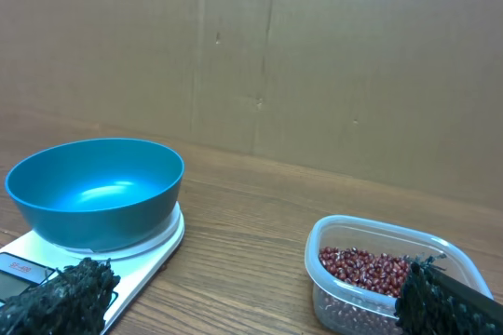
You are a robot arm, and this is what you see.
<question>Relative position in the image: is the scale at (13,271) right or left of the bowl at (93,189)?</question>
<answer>Left</answer>
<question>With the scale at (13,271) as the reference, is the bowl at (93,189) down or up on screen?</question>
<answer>Up</answer>
